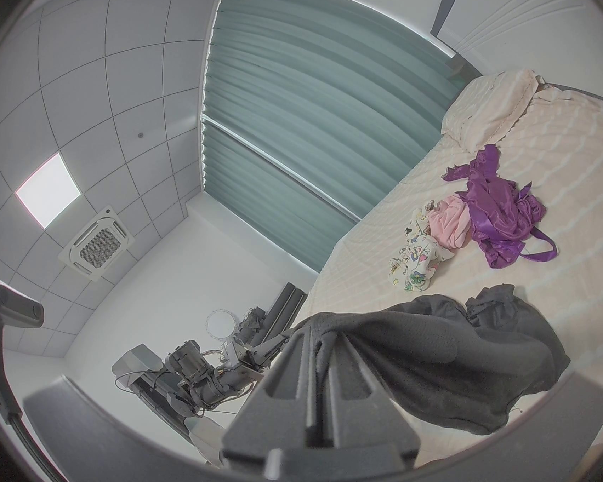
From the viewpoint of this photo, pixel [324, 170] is 190.6 cm away.
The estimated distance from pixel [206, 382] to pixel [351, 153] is 187.5 cm.
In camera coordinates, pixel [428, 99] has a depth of 98.8 cm.
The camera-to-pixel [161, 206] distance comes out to 257.0 cm.
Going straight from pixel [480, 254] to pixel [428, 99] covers 142.0 cm.
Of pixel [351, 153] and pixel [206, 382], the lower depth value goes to pixel [206, 382].
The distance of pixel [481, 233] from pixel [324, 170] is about 177.7 cm.
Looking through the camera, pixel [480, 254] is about 32.3 cm away.
